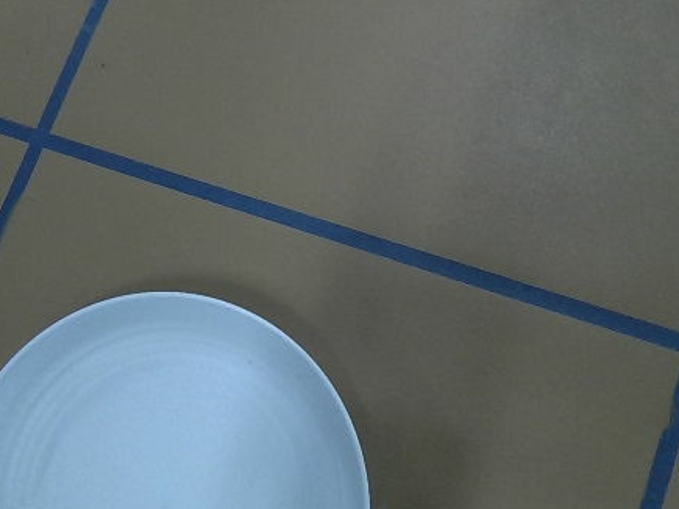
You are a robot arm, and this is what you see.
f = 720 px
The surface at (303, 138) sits 0.43 metres from the camera.
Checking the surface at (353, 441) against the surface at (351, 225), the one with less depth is the surface at (353, 441).
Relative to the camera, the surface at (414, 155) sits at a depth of 0.42 metres.
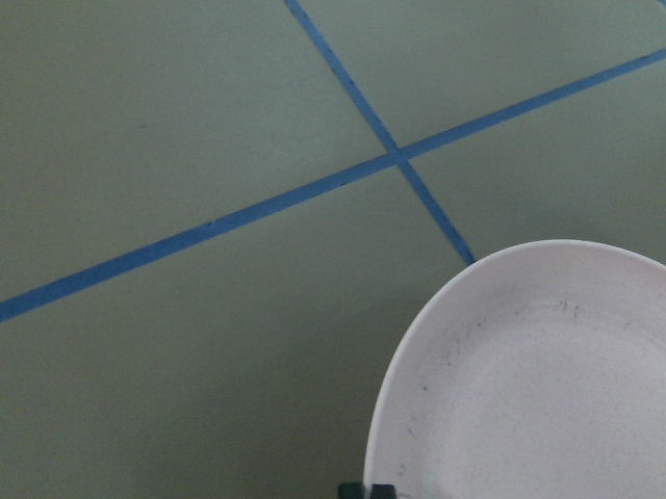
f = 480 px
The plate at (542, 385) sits 0.23 metres from the camera.
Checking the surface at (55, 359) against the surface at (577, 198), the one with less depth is the surface at (55, 359).
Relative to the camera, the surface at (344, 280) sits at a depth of 0.28 metres.
